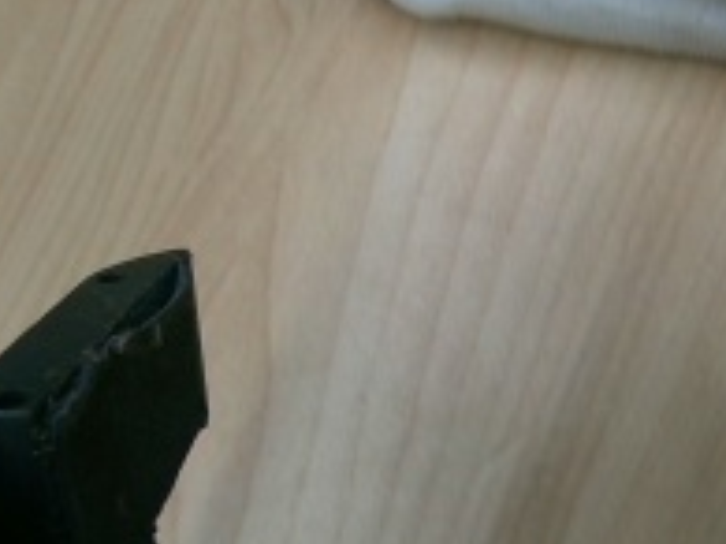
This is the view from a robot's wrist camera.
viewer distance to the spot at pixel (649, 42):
149 mm
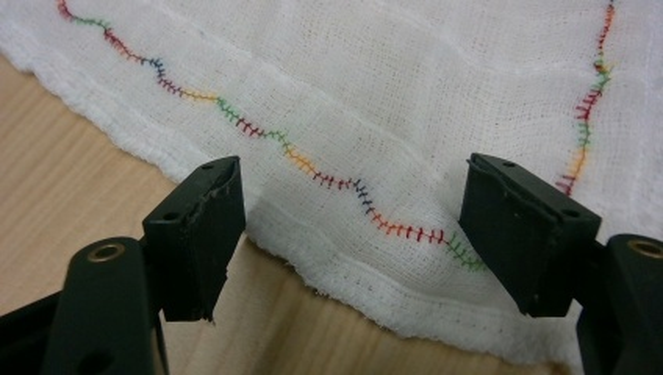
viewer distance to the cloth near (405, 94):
118 mm
